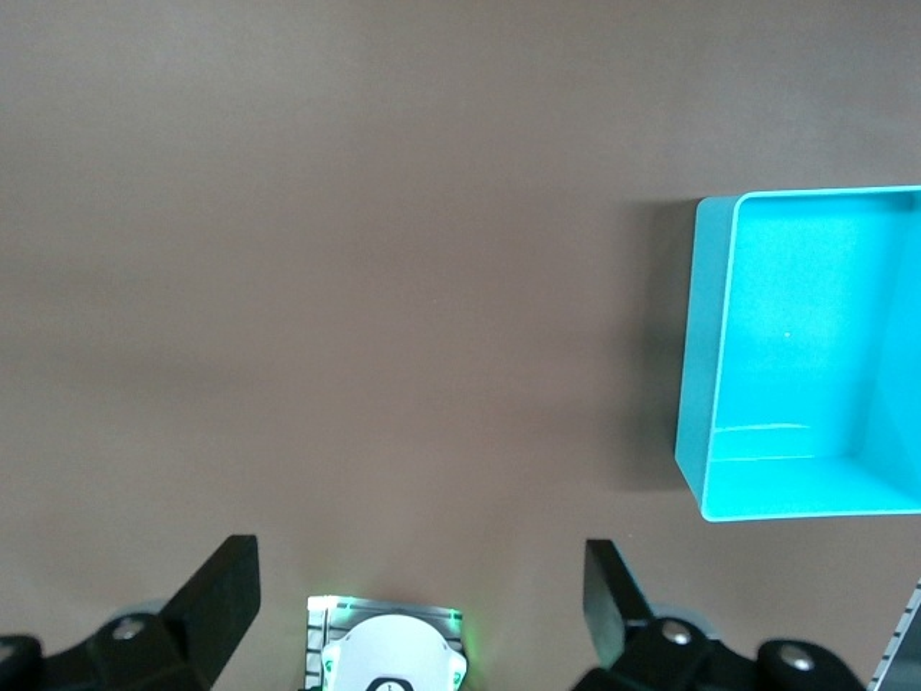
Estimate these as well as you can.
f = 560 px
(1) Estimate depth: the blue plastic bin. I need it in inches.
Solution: 24.6 inches
